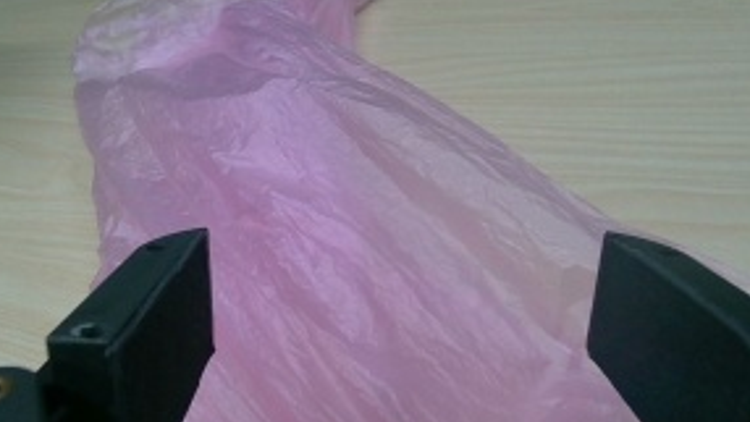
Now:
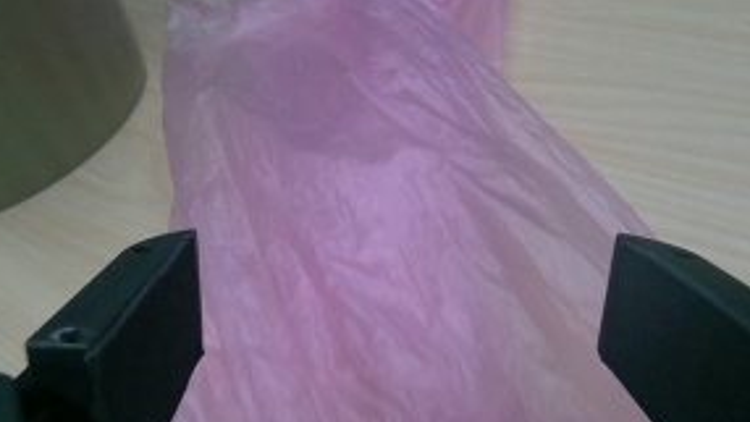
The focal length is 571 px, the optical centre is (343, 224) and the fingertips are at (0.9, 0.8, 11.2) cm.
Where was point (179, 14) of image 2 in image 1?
[83, 60]
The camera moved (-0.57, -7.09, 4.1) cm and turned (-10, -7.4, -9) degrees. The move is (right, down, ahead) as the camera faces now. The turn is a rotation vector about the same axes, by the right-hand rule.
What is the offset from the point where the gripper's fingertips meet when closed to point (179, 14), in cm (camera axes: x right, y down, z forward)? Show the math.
In image 1: (83, 60)
Lens distortion: small
With the camera's turn undone = (83, 60) rotated by (10, 7.4, 9) degrees = (189, -79)
Parallax in y = -79 - 14 = -93 px
Pixels from centre = -79 - 224 = -303 px
Depth = (focal length · move down - pixels from centre · move ahead) / parallax = (571 · (-7.09) - (-303) · 4.1) / (-93) = (-4048.39 - (-1242.3)) / (-93) = -2806.09 / (-93) = 30.2 cm
Right of the camera = (x - centre x) · depth / focal length = (179 - 343) · 30.2 / 571 = -8.7 cm
Down from the camera = (y - centre y) · depth / focal length = (14 - 224) · 30.2 / 571 = -11.1 cm
From the fingertips = (right, down, depth) - fingertips = (-8.7, -11.1, 30.2) - (0.9, 0.8, 11.2) = (-9.6, -11.9, 19.0) cm
Is that point where the fingertips would close? no
